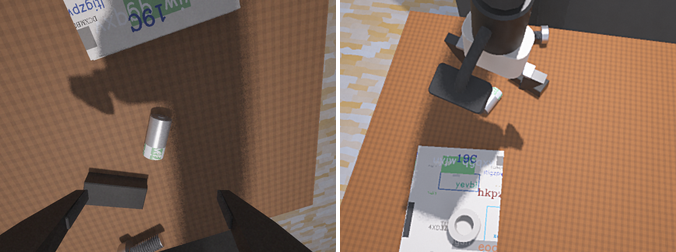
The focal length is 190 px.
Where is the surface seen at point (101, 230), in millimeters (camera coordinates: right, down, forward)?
(-99, 155, 276)

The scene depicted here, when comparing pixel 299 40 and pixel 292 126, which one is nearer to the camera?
pixel 299 40

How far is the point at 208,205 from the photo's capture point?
0.290 meters

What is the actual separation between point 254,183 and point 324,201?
1439mm

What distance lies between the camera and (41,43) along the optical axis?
187 millimetres

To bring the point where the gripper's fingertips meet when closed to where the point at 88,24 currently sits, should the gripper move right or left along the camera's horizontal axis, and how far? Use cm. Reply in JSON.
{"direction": "left", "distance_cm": 6.5}

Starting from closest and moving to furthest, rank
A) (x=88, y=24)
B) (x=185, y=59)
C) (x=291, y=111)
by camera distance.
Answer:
(x=88, y=24)
(x=185, y=59)
(x=291, y=111)

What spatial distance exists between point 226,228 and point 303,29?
0.307 metres

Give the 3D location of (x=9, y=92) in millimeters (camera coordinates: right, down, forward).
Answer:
(-168, -35, 198)

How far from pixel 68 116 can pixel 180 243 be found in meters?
0.264

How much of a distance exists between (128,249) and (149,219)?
0.050 metres

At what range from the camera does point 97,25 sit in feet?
0.582

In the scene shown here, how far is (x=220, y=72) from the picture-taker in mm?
223

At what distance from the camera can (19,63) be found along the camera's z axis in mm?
190

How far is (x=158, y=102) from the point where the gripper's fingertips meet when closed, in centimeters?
11.8

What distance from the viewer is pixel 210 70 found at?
0.221 meters

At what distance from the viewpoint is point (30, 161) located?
226 millimetres

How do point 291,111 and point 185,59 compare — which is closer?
point 185,59

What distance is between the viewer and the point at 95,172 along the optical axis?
24.3 cm

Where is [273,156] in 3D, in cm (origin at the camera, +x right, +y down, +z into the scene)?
(15.7, 4.6, 27.7)

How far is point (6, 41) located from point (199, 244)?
2.277 ft

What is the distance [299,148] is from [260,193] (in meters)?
0.090

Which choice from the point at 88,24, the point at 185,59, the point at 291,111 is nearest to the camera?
the point at 88,24

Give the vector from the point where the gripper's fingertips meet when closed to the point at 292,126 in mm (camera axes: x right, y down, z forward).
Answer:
(187, -48, 129)

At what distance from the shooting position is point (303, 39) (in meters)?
0.225
